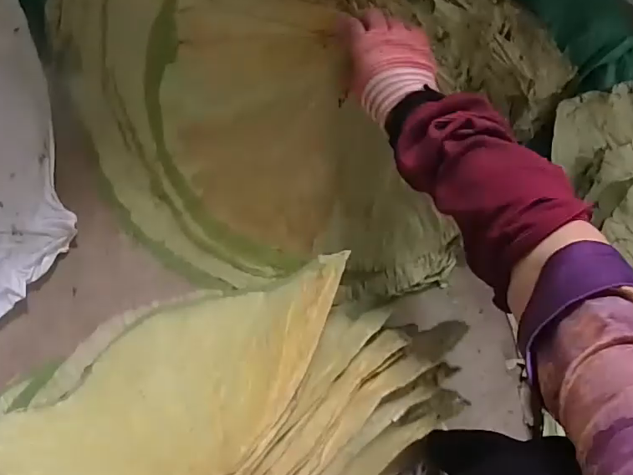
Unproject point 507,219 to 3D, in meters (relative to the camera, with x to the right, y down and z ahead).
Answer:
(0.131, -0.015, 0.335)

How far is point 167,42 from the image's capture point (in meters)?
0.578

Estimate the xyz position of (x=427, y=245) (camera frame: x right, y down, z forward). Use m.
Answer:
(0.138, 0.008, 0.635)

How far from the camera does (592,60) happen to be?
0.674m

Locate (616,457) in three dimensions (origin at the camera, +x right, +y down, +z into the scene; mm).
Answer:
(143, 93, 192)

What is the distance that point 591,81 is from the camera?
663 mm

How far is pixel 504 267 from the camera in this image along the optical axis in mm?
352

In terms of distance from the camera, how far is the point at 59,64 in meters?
0.635

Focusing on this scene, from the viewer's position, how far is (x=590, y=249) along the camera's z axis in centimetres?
29.7

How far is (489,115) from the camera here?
405 mm

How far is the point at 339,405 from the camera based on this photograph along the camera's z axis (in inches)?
17.00

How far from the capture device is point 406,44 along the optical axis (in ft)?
1.559

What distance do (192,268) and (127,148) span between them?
18.2 cm
